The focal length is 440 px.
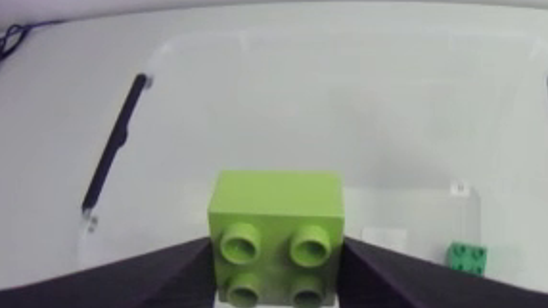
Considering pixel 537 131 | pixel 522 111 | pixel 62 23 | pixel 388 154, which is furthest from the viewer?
pixel 62 23

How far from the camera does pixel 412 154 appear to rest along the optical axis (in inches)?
14.40

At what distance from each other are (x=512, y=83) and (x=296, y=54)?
159mm

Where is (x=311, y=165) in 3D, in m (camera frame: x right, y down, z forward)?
(0.035, 0.011, 0.413)

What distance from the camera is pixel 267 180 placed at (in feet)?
0.342

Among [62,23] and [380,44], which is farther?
[62,23]

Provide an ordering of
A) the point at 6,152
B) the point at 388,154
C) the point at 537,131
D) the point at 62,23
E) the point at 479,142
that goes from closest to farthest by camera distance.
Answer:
the point at 537,131, the point at 479,142, the point at 388,154, the point at 6,152, the point at 62,23

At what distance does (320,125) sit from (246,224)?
0.902 ft

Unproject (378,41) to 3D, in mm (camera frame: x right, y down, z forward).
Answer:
(71, -76, 283)

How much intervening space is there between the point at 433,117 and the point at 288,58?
0.123 meters

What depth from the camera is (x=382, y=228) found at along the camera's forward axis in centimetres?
38.0

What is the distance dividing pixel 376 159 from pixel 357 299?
1.021 feet

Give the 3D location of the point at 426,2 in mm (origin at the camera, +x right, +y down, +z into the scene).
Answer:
(198, -195, 518)

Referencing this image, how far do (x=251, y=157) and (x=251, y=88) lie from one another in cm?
9.0

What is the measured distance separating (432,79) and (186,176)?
200mm

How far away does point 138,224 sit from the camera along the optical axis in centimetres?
28.6

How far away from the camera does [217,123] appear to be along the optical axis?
0.375 metres

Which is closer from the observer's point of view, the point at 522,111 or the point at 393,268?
the point at 393,268

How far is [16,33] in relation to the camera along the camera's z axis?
2.466 feet

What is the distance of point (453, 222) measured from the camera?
365mm

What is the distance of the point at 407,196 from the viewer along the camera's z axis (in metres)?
0.390

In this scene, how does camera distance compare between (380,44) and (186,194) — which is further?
(186,194)

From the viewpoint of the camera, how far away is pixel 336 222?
0.313 feet
